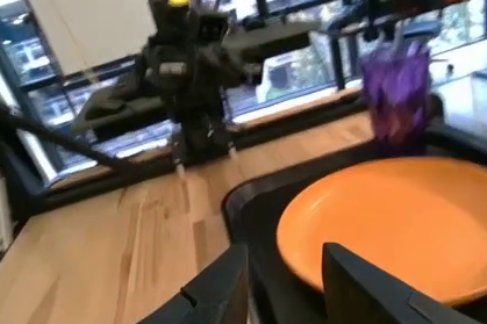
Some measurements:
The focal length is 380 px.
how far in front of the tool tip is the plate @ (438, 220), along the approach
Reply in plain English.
Looking down the gripper's axis, the fingertips are behind the plate @ (438, 220) by 280 mm.
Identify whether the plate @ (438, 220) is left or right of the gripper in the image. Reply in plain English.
From the hand's current position, the plate @ (438, 220) is to the right.
